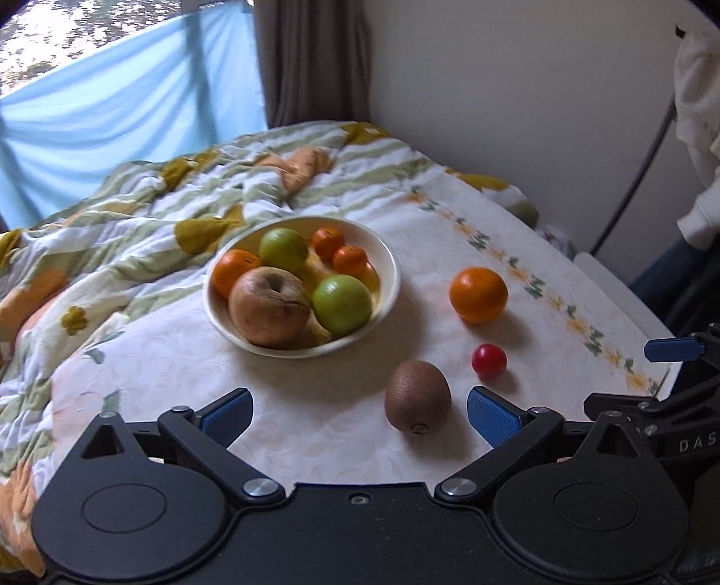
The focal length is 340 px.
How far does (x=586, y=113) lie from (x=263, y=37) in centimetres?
115.7

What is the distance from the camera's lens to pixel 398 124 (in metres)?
1.19

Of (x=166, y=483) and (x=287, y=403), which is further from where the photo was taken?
(x=287, y=403)

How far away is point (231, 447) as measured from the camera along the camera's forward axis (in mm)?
242

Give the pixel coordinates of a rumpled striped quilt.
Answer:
(135, 216)

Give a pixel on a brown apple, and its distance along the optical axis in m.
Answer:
(270, 306), 0.253 m

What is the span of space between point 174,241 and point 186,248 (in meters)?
0.03

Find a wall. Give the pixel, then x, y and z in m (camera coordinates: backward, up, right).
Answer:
(518, 90), at (-0.698, 0.616, 0.434)

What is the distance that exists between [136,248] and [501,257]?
2.407 ft

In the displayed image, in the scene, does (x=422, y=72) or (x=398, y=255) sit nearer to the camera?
(x=398, y=255)

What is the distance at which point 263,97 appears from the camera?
46.14 inches

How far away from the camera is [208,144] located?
124.5cm

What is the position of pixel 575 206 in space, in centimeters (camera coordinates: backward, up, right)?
(-74.3, 29.3, 58.4)

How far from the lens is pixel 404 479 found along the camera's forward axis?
0.755ft

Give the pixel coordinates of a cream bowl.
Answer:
(387, 257)

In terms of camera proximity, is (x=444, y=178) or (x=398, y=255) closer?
(x=398, y=255)

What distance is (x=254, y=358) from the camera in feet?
0.98

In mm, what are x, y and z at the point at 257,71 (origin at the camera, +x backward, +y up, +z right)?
(-1092, 1018, -431)

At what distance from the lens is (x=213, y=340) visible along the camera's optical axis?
310 mm

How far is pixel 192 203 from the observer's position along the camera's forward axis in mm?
817

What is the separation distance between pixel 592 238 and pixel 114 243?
1.25 m

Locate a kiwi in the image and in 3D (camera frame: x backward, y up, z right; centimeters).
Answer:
(417, 396), at (-23.5, -5.9, 4.1)
